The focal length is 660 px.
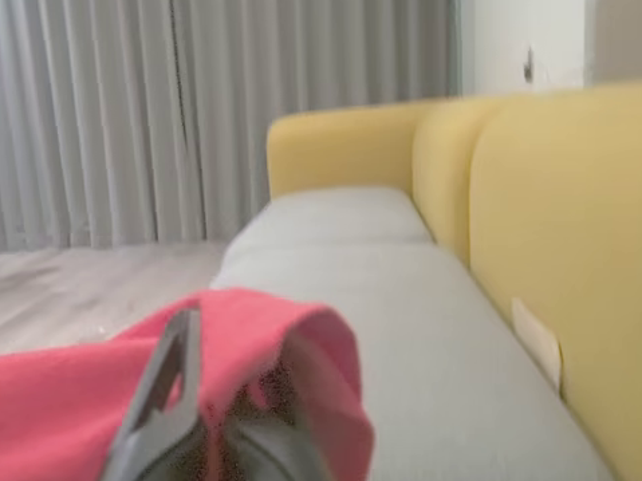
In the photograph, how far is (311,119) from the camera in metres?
2.931

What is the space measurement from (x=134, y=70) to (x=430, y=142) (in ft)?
7.193

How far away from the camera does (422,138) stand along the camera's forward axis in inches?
93.70

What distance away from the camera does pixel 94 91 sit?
144.90 inches

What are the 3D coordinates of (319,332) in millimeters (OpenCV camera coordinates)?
(0, 15, 105)

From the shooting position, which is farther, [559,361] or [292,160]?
[292,160]

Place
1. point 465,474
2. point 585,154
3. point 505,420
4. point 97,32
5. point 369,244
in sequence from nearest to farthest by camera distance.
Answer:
1. point 465,474
2. point 505,420
3. point 585,154
4. point 369,244
5. point 97,32

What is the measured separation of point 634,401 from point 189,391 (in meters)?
0.669

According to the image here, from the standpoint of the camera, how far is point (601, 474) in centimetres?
65.2

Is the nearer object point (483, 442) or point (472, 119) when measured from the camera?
point (483, 442)

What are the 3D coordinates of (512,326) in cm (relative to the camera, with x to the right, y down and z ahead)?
(30.9, 14.3, 114.4)

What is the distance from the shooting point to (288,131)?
2.909 meters

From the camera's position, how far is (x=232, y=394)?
0.084 metres

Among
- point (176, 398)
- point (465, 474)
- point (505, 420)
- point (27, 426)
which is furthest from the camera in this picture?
point (505, 420)

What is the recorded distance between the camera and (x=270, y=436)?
0.079m

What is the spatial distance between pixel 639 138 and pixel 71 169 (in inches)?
139.21

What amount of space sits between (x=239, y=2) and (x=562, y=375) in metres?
3.162

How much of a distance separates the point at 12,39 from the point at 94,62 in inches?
20.22

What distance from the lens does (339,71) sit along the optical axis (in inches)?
143.60

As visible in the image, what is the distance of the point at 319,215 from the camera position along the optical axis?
84.50 inches

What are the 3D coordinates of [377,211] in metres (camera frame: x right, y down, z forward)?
(0.168, -0.090, 2.135)

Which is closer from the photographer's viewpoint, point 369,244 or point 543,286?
point 543,286

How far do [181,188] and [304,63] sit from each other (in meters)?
0.965
